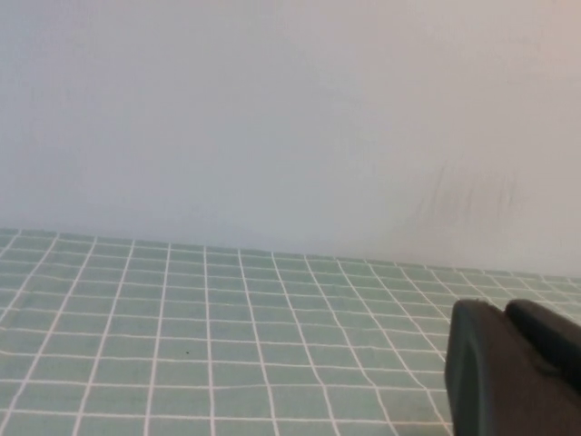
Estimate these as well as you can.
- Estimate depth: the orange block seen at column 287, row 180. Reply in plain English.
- There isn't an orange block in this view.
